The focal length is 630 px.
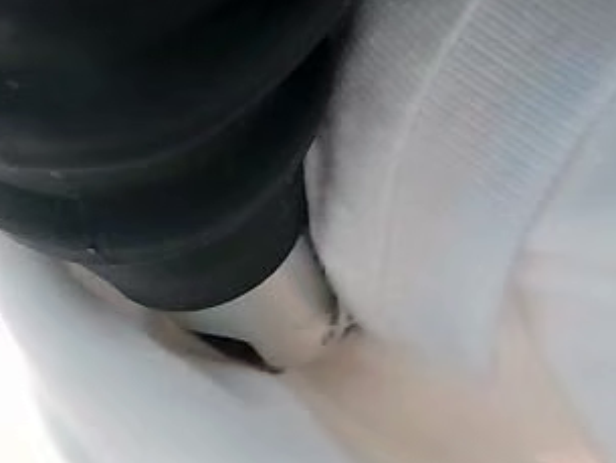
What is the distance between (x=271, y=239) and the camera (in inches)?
2.69

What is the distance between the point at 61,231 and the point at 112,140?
0.014 m

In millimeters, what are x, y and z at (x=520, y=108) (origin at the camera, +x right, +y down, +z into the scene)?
(21, -12, 61)

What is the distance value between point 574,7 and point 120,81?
0.137 feet

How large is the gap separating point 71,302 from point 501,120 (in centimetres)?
5.0

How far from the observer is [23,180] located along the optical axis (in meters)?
0.066

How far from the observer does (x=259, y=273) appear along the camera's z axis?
0.231ft

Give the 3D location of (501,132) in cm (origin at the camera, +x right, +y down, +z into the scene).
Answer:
(1.9, -1.0, 6.1)

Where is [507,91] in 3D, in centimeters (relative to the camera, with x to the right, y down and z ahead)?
(2.0, -1.4, 6.2)

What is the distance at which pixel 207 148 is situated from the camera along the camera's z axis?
0.063m

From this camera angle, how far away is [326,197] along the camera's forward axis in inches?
2.76

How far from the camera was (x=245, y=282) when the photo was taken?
0.070 m

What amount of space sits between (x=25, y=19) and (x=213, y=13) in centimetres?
1.7

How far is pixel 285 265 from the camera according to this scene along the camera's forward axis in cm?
7.2

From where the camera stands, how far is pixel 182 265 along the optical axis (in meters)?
0.066

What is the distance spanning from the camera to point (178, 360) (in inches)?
2.89
